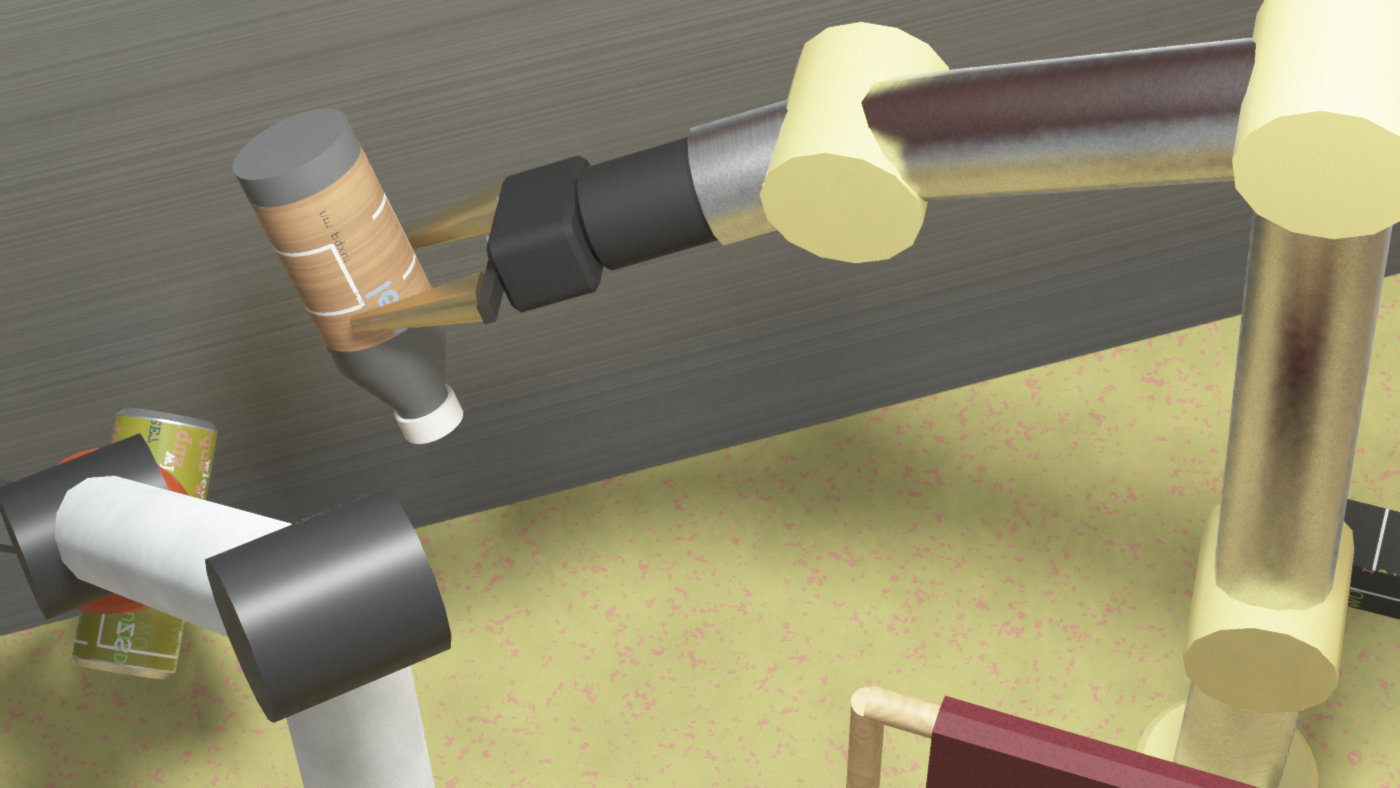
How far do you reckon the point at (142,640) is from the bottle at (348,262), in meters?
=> 0.28 meters
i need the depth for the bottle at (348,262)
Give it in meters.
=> 1.39 meters
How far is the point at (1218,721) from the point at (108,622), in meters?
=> 0.56 meters
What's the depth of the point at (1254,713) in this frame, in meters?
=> 1.50 meters
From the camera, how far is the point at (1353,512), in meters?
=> 1.68 meters
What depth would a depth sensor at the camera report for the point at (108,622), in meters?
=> 1.57 meters
